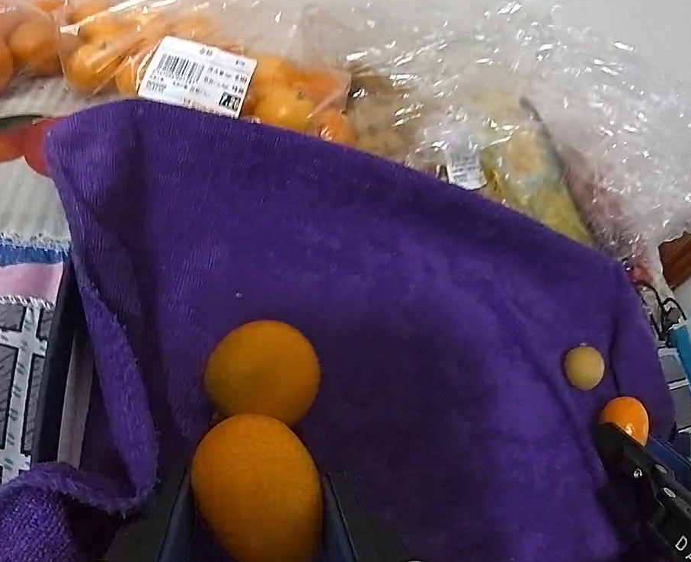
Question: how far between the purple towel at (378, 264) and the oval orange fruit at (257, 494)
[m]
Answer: 0.141 m

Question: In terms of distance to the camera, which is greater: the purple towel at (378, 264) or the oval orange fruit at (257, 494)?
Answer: The purple towel

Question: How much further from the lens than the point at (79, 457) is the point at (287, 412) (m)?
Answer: 0.027 m

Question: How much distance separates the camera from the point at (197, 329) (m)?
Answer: 0.155 m

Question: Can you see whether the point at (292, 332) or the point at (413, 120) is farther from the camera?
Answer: The point at (413, 120)

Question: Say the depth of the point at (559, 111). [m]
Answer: 0.282 m

